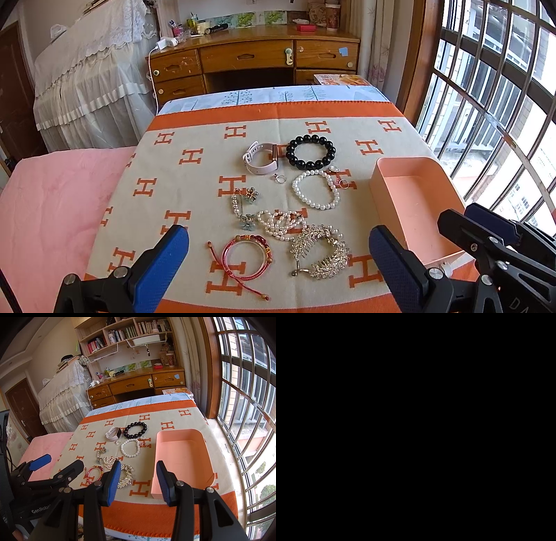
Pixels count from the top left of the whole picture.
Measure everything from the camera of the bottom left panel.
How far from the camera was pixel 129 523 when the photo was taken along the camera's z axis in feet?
0.570

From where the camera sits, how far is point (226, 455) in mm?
537

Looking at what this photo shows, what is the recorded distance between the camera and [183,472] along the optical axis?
0.235m

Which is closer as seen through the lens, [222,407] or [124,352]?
[222,407]

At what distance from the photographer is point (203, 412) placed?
0.936 metres

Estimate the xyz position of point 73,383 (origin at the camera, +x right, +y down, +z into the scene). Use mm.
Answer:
(-903, -729, 1125)

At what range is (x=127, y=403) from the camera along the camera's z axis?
0.619 m

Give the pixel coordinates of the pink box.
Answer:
(204, 446)

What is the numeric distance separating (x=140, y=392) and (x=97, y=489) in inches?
46.46

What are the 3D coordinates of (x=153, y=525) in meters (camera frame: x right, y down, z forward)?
(0.033, 0.191, 0.160)

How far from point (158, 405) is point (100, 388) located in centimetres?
92.4

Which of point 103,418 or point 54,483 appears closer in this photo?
point 54,483

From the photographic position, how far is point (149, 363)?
1.268 meters

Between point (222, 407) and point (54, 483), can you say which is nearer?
point (54, 483)

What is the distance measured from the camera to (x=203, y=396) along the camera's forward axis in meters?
0.852

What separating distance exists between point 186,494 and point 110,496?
56 millimetres

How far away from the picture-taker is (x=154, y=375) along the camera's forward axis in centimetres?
93.2

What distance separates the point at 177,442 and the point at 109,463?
0.219 meters
